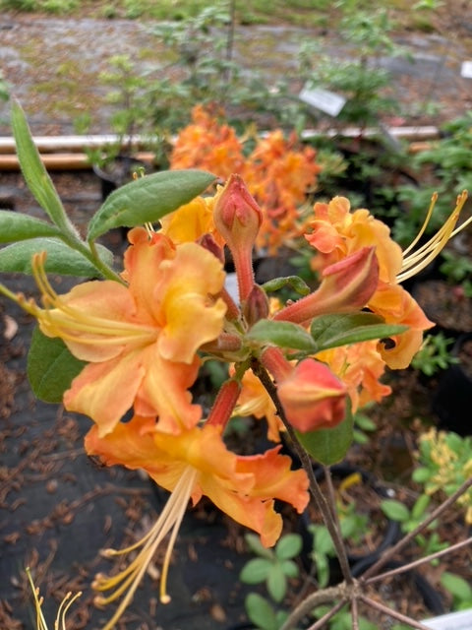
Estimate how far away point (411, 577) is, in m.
0.531
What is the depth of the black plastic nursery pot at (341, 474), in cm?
58.5
